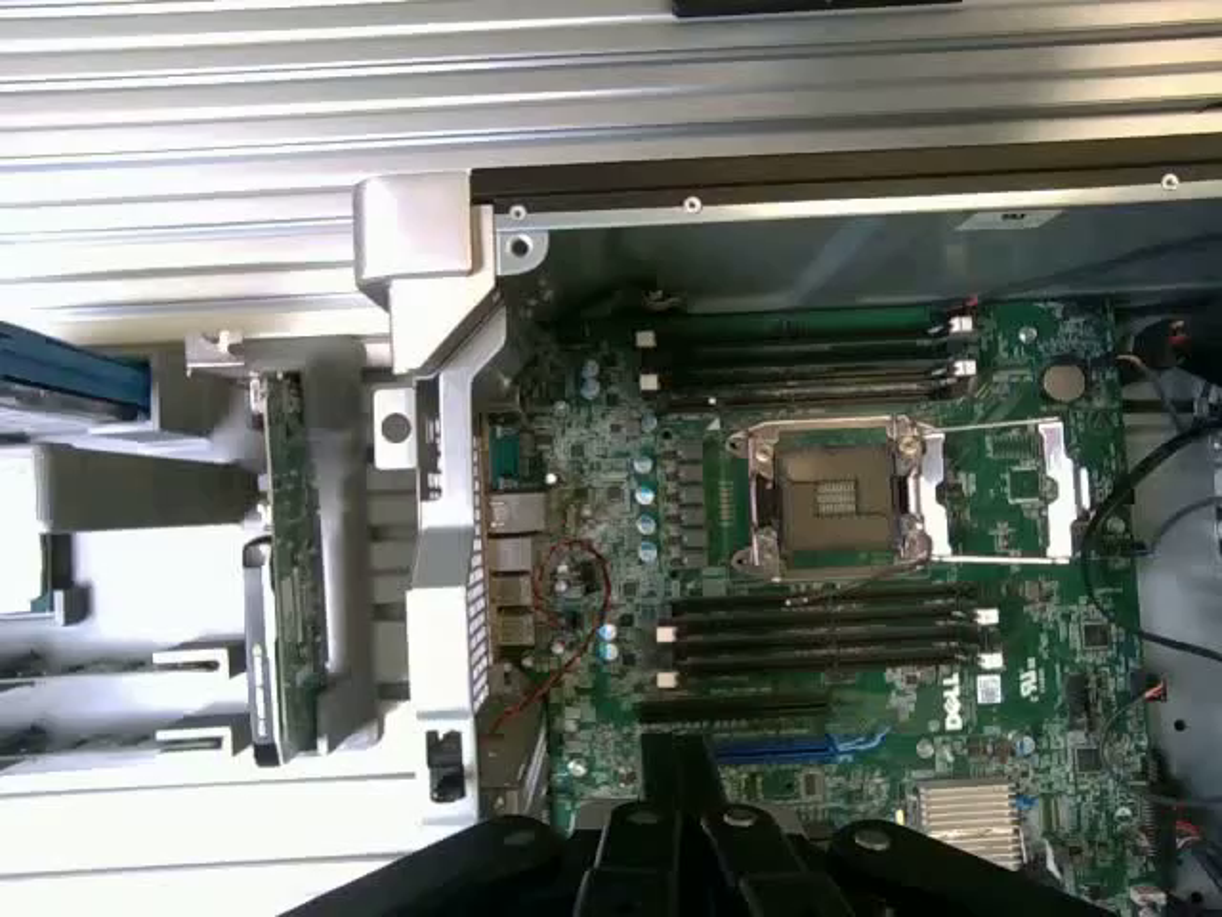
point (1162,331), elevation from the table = 3.0 cm
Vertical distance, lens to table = 37.7 cm
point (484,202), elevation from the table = 16.7 cm
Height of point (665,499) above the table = 1.5 cm
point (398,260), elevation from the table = 16.8 cm
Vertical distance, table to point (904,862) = 27.9 cm
